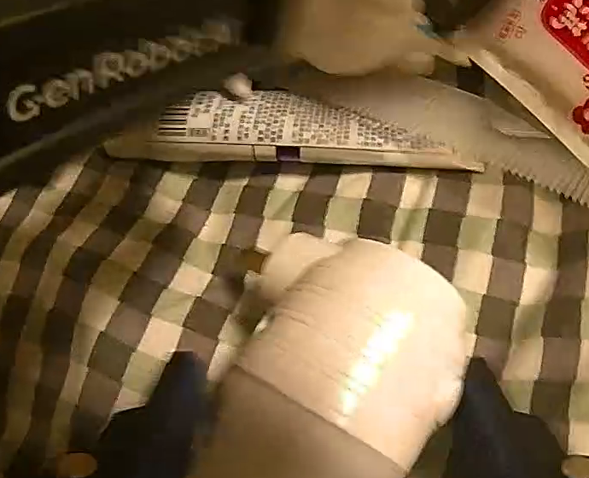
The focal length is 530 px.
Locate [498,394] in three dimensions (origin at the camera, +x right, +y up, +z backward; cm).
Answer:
(4.0, -3.1, -9.6)

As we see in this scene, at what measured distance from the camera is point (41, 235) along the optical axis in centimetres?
14.2

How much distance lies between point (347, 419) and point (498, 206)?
7.0cm

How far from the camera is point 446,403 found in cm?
9.7

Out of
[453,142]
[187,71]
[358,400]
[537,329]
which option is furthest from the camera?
[453,142]

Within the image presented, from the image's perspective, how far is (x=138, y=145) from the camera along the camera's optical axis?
0.152m

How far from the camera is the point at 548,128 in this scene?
0.116 meters

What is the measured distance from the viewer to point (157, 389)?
9.7 cm

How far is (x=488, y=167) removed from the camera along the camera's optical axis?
131mm

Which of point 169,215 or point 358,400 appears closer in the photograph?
point 358,400

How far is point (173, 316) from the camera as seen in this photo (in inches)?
5.08

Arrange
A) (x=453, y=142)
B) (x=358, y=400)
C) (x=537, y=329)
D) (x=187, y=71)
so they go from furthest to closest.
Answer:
1. (x=453, y=142)
2. (x=537, y=329)
3. (x=358, y=400)
4. (x=187, y=71)

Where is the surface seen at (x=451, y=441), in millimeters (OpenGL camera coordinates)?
(33, -44, -103)

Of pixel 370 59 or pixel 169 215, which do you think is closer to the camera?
pixel 370 59

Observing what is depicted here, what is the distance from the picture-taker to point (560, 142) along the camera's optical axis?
0.114 metres

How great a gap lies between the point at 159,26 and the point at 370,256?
61 millimetres

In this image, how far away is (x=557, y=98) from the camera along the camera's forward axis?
115mm

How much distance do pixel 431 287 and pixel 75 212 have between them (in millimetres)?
105

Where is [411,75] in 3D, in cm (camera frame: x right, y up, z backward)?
(3.2, 4.5, -13.7)

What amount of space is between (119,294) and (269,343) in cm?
5.3

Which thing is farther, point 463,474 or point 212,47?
point 463,474

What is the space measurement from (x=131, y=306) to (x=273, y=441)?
0.059m
